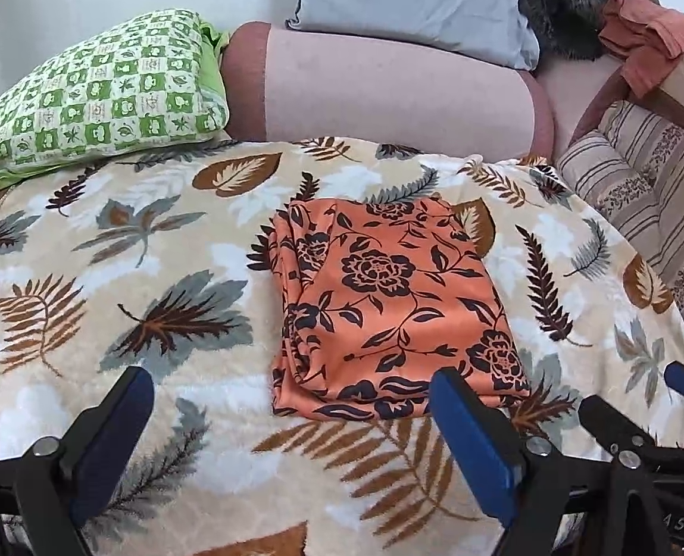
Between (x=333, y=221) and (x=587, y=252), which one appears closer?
(x=333, y=221)

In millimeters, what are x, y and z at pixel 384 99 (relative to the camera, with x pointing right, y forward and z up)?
(95, 679, 359)

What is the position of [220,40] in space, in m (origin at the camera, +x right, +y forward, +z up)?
(-0.257, 0.669, 0.543)

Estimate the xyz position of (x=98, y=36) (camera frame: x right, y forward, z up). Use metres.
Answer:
(-0.478, 0.501, 0.502)

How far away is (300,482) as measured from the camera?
0.255m

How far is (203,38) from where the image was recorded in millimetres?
650

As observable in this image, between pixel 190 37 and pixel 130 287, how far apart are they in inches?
21.27

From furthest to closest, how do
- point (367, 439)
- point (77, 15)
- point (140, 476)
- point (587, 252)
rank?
point (77, 15) > point (587, 252) > point (367, 439) > point (140, 476)

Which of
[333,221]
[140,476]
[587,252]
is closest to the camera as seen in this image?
[140,476]

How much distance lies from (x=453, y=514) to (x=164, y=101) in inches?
26.21

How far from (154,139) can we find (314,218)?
33.7 cm

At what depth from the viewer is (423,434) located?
0.299 m

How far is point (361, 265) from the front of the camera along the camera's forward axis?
38.2 centimetres

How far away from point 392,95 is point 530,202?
0.345 metres

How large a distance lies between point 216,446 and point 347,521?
0.123 meters

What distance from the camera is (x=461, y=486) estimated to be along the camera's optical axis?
267mm

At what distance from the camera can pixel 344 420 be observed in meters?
0.298

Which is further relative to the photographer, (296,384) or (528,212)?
(528,212)

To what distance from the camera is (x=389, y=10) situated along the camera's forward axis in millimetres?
657

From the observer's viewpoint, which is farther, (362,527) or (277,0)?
(277,0)

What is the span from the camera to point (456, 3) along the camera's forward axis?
656 mm

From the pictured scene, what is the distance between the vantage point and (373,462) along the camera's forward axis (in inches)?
10.85

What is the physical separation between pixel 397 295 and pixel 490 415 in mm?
270
